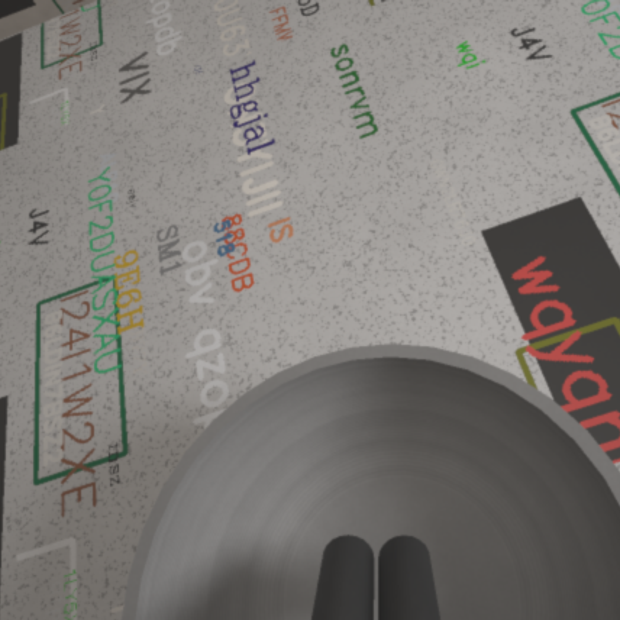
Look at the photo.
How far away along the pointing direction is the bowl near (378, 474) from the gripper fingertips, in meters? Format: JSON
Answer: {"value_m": 0.024}
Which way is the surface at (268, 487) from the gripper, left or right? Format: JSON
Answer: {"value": "left"}
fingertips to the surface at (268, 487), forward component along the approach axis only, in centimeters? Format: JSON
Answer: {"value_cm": 2.1}
